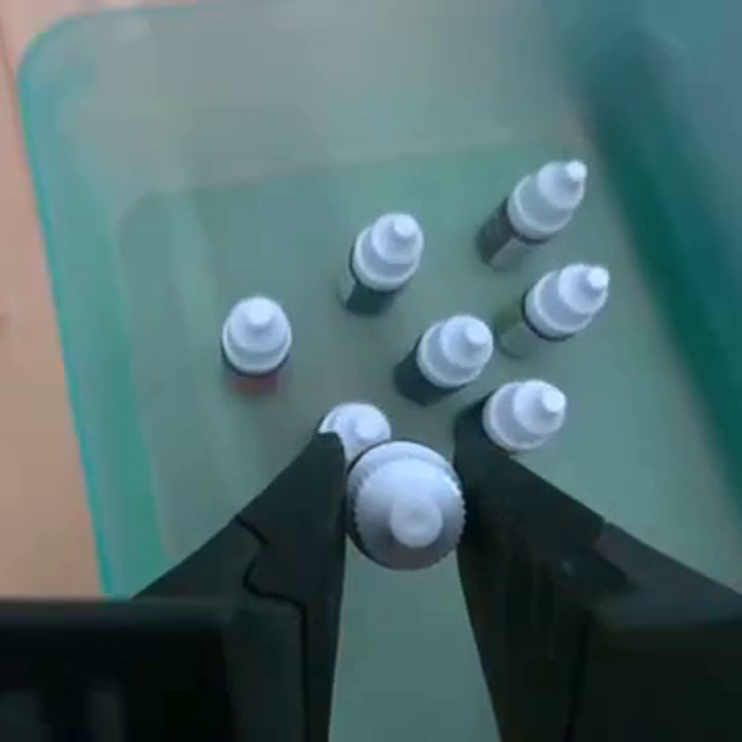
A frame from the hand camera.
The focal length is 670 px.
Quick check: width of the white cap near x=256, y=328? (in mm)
Roughly 16 millimetres.
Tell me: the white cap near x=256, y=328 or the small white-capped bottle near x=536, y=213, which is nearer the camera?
The white cap is nearer the lens.
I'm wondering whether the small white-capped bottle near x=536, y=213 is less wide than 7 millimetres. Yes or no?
No
